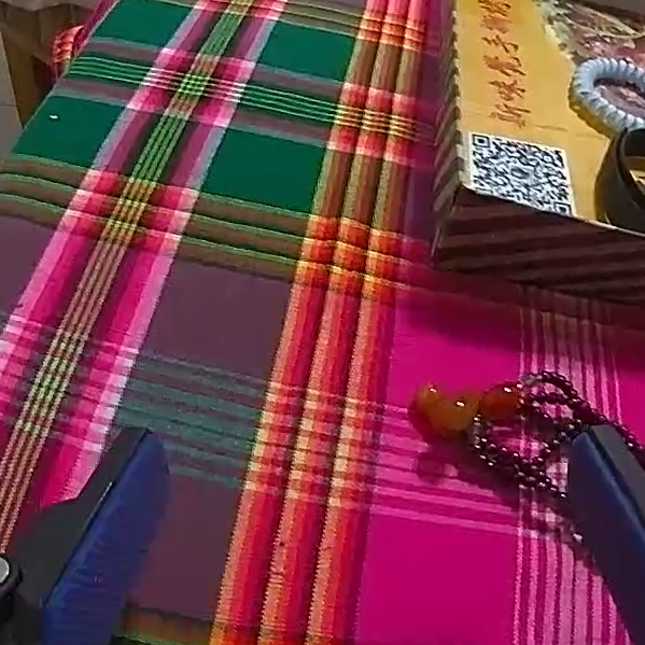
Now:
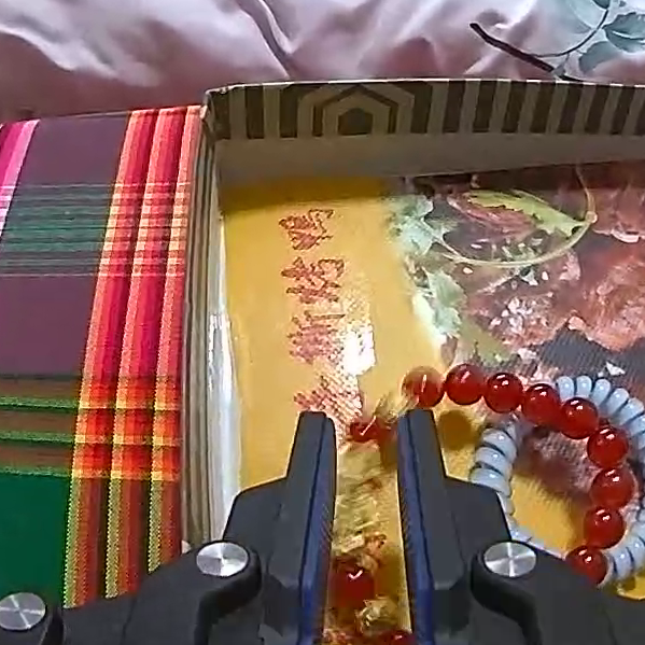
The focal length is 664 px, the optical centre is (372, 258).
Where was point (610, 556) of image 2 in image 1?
[640, 123]
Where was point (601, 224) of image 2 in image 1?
out of view
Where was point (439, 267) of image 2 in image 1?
[560, 20]
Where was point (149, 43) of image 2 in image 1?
out of view
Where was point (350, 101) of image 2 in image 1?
out of view
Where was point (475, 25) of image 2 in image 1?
out of view
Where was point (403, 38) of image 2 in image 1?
out of view
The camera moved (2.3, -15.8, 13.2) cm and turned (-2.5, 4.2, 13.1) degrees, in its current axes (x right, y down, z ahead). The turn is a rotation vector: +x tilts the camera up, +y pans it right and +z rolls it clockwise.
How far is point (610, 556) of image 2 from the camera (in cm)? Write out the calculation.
Same point in image 1: (640, 123)
Lens distortion: too large to triangulate
Depth ≈ 13.2 cm
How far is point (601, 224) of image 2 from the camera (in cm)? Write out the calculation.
Same point in image 1: out of view, so can't triangulate
Depth ≈ 20.7 cm
